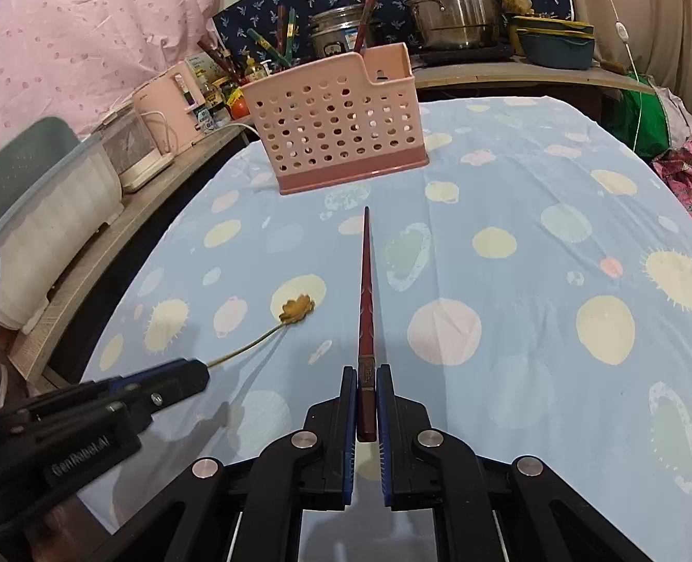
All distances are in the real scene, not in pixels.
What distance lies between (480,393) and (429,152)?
12.03 inches

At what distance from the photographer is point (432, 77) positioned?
64.3 cm

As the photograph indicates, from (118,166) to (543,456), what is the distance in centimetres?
105.8

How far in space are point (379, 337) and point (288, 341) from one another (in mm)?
66

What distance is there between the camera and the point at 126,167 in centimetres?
67.0

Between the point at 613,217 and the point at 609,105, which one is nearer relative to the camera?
the point at 613,217

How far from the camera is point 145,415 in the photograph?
12.3cm

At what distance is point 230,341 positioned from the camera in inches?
9.42

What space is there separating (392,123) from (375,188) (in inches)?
3.03

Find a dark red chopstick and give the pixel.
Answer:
(366, 291)

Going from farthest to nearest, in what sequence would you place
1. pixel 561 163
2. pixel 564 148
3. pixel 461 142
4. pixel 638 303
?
pixel 461 142
pixel 564 148
pixel 561 163
pixel 638 303

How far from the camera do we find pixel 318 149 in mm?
343

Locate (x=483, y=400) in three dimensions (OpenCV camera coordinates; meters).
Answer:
(0.072, 0.063, 0.150)

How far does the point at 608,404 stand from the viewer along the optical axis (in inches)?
4.68

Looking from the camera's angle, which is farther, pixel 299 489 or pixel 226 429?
pixel 226 429

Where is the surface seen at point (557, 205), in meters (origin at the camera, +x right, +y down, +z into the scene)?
(0.185, -0.070, 0.234)

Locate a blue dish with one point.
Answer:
(554, 45)

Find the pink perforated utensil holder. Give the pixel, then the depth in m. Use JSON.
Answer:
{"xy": [337, 123], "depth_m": 0.320}

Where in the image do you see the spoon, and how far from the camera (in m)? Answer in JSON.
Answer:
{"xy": [296, 309], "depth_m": 0.230}

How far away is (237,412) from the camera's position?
191 mm

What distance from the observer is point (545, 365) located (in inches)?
5.91
